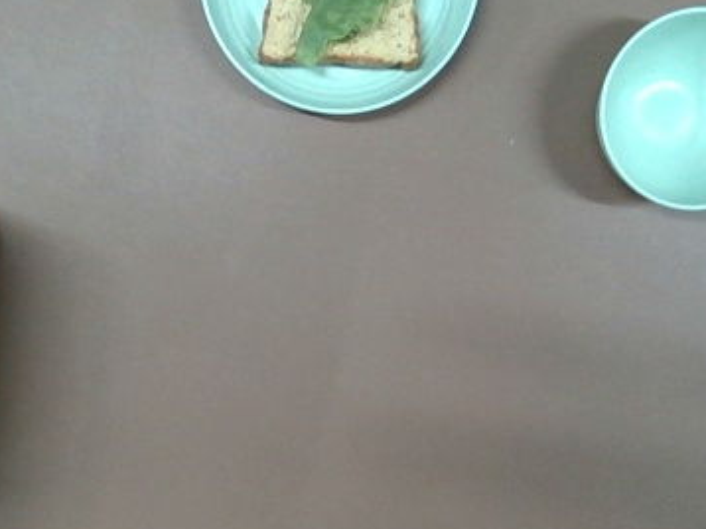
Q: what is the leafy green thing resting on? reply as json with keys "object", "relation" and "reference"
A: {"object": "green leaf", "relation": "on", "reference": "slice of bread"}
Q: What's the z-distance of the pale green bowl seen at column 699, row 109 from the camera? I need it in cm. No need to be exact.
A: Roughly 57cm.
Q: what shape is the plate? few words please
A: round
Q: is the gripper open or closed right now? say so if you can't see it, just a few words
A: can't see the gripper
